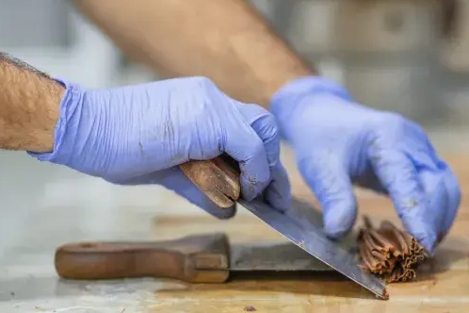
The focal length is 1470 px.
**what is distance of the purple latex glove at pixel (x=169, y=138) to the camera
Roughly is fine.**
108cm.

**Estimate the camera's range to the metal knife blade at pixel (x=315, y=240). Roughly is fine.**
111cm.

